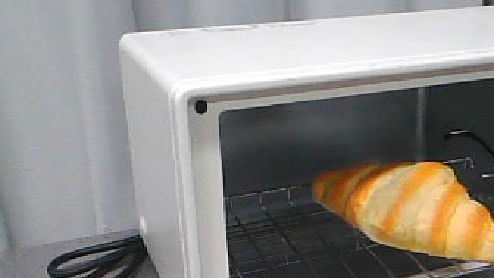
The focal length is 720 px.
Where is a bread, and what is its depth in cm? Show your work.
Position in the image: (409, 206)
Opposite edges: (404, 247), (422, 162)
Size in the image = sqrt((422 - 404)^2 + (247 - 162)^2) = 87 px
True size: about 5.9 cm
Distance = focal length * true size / size in the image = 720 * 5.9 / 87 = 48.8 cm
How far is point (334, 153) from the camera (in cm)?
64.7
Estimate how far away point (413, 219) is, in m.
0.470
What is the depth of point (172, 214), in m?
0.451
